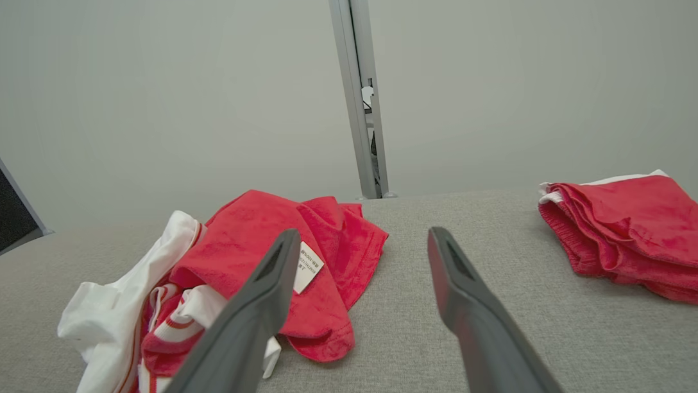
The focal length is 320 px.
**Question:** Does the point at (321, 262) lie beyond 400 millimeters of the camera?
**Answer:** No

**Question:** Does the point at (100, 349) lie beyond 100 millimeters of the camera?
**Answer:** Yes

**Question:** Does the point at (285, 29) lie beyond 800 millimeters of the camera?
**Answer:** No

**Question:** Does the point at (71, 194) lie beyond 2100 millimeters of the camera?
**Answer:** No

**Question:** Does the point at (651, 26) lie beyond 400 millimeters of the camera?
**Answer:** Yes

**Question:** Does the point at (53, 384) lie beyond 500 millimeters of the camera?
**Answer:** No

